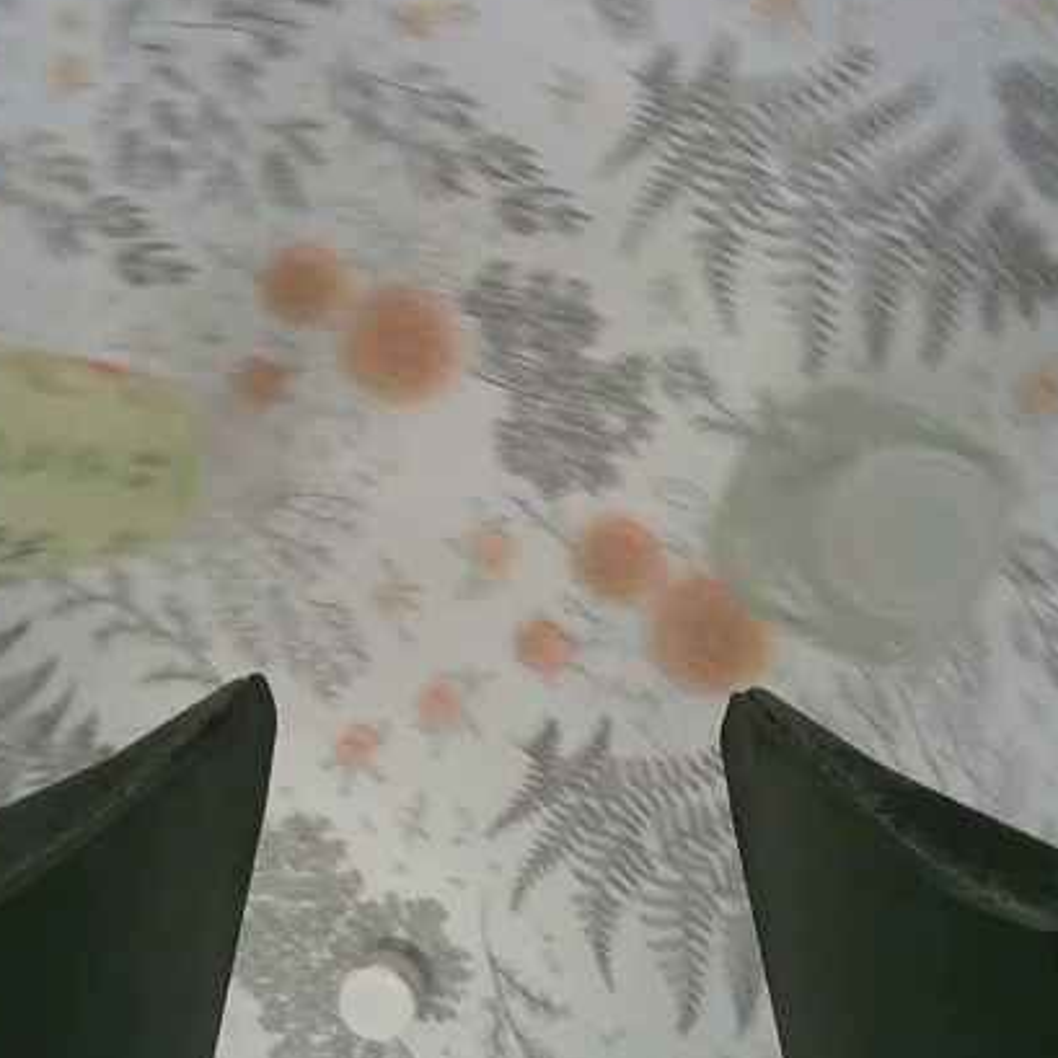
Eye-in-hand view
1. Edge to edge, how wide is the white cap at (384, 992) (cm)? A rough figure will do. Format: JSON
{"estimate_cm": 3}
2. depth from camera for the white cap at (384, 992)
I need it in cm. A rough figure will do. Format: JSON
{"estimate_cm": 36}
